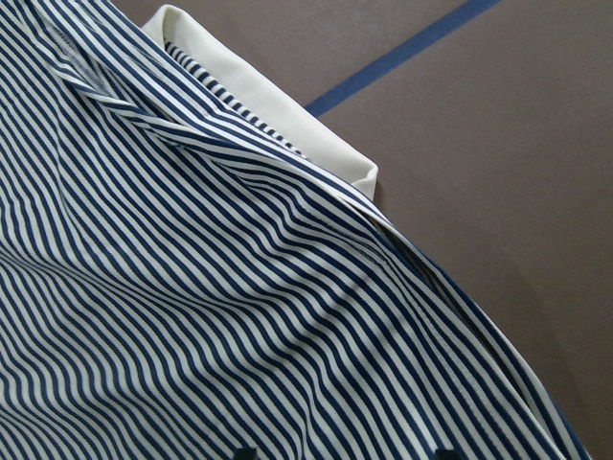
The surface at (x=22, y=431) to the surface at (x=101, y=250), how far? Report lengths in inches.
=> 4.4
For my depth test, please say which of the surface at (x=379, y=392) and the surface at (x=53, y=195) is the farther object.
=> surface at (x=53, y=195)
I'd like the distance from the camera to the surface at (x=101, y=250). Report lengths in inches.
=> 9.5
